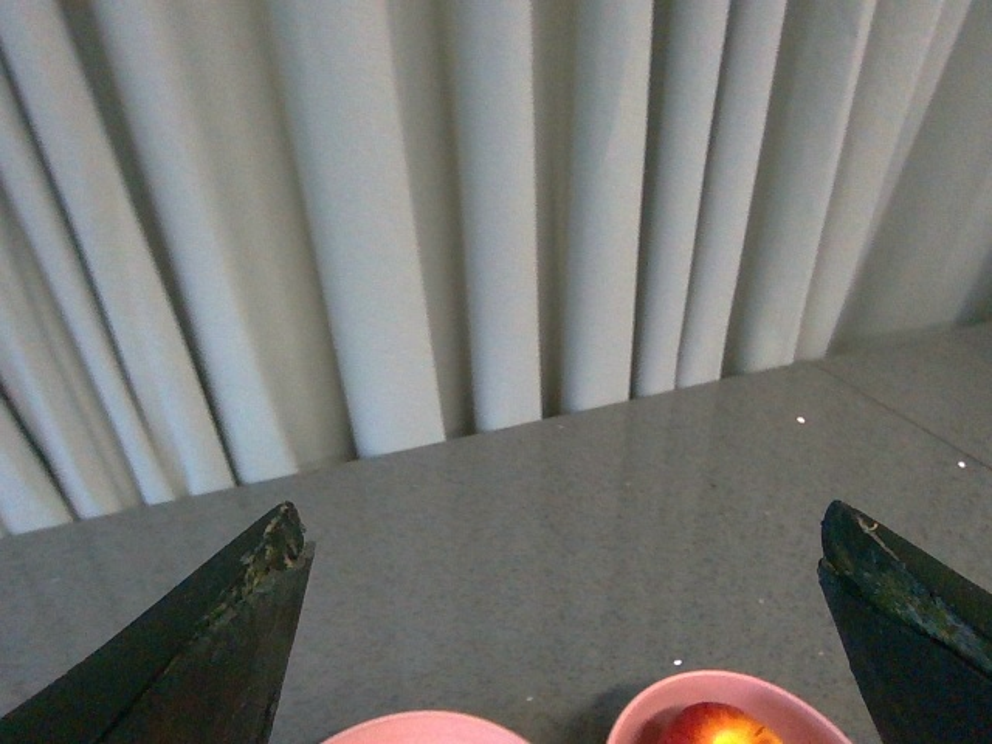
Along the approach axis only, how far from the fingertips to the apple near [704, 721]? Round it.

About 0.11 metres

Along the approach axis only, how far from the fingertips to the bowl near [642, 721]? Round it.

About 0.12 metres

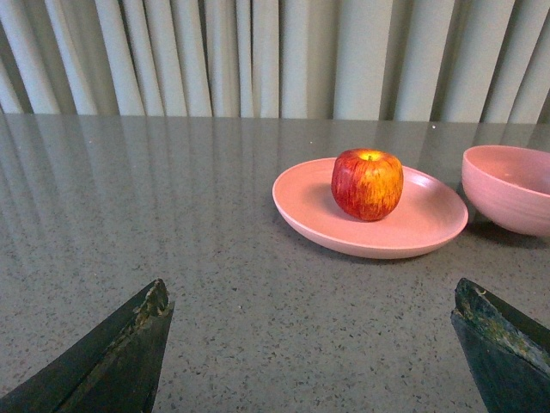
Along the approach axis only, how far from the fingertips to the bowl near [499, 165]? Round it.

About 0.28 metres

Along the approach axis only, how far from the fingertips to the plate near [428, 217]? Round it.

About 0.22 metres

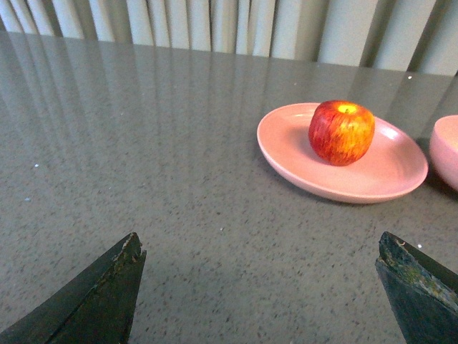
Along the approach axis only, how far from the fingertips to the plate near [391, 170]? Round it.

About 0.22 metres

Along the approach axis only, how far from the fingertips to the bowl near [449, 150]? Round it.

About 0.18 metres

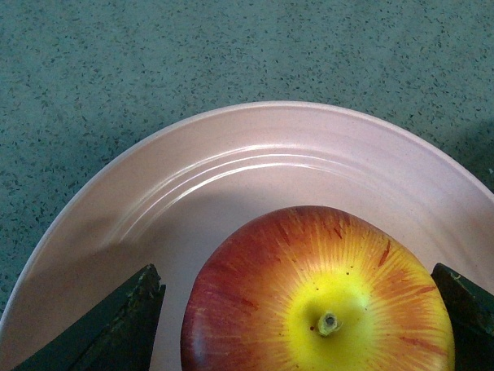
Along the approach axis only, how far from the fingertips to the plate near [226, 166]? Round it.

About 0.06 metres

